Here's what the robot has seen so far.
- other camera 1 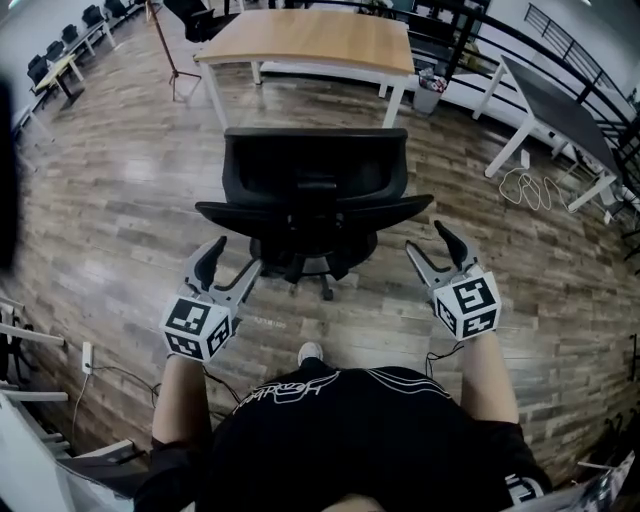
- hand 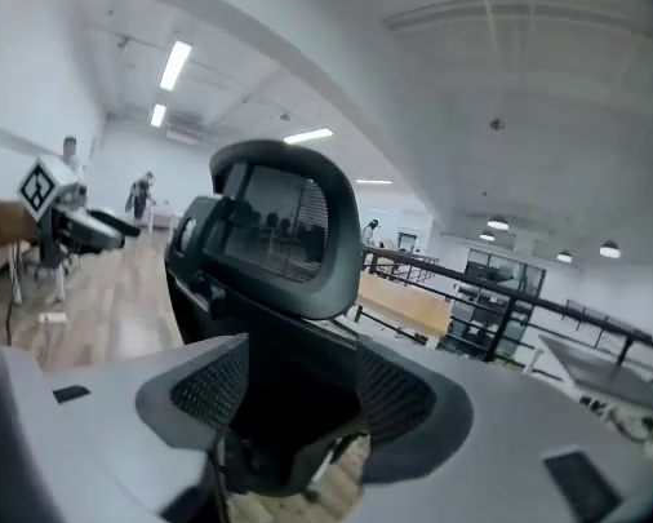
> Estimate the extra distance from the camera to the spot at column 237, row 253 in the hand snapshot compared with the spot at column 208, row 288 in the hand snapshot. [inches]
around 1.3 inches
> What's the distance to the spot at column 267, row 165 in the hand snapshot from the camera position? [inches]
around 8.6 inches
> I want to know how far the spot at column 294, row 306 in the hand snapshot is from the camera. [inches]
around 8.2 inches
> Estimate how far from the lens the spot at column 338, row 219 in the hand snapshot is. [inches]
around 8.5 inches
